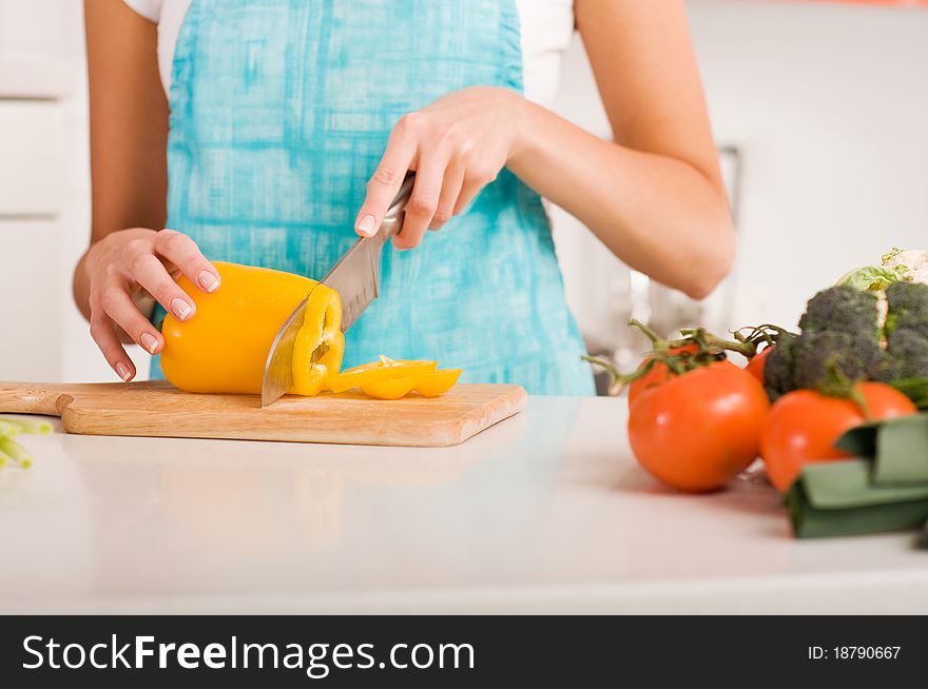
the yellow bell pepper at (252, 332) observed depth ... 1.33 meters
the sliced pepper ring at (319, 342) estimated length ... 0.08 meters
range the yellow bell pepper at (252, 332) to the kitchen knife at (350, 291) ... 0.09 meters
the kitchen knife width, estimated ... 0.04 meters
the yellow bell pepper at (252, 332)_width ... 0.10 meters
